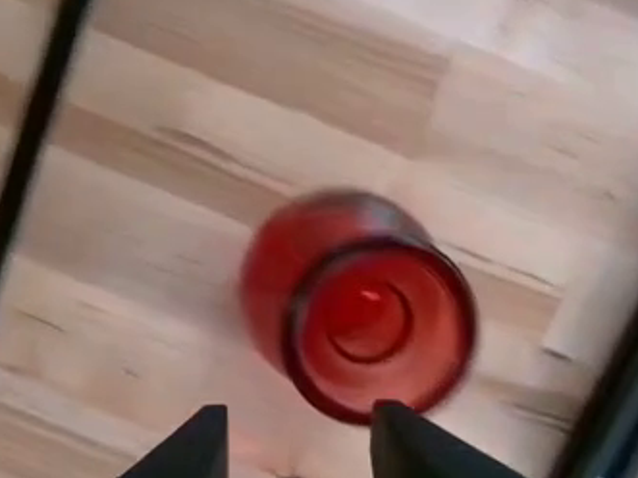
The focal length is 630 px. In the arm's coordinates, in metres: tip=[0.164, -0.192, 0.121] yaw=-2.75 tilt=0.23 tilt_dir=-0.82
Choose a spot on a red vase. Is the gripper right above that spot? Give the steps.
Red vase: pixel (355, 295)
Going straight down, the gripper lands at: (301, 386)
Gap right in the image ≈ 0.012 m
Gap up in the image ≈ 0.020 m
Image right, in the arm's axes = (cos(yaw), sin(yaw)) = (cos(-2.75), sin(-2.75)) = (-0.924, -0.382)
Image up, in the arm's axes = (-sin(yaw), cos(yaw)) = (0.382, -0.924)
Move = gap right * image right + gap up * image up = 0.012 * (-0.924, -0.382) + 0.020 * (0.382, -0.924) = (-0.003, -0.023) m
New position = tip + move = (0.164, -0.192) + (-0.003, -0.023) = (0.161, -0.215) m
Length of the move = sqrt((-0.003)^2 + (-0.023)^2) = 0.023 m
Lined up (within 0.02 m)? 0.023 >= 0.02, so no
